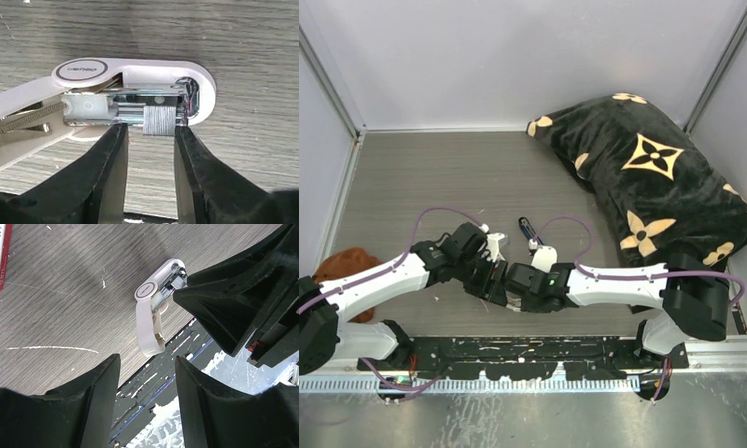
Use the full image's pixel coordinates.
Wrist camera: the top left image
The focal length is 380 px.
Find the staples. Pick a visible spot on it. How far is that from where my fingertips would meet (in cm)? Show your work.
Where the fingertips would meet: pixel (150, 133), depth ≈ 14.9 cm
Staples: pixel (159, 121), depth ≈ 15.6 cm
Forward = object depth - fingertip depth = 15.6 - 14.9 = 0.7 cm
Right of the fingertips ≈ 0.4 cm
Down from the fingertips ≈ -0.4 cm
Distance = √(forward² + right² + down²) = √(0.7² + 0.4² + (-0.4)²) = 0.9 cm
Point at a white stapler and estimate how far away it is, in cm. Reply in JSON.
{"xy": [142, 69], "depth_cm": 15.6}
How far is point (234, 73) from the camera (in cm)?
15.7
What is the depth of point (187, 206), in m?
0.091
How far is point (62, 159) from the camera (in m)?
0.198
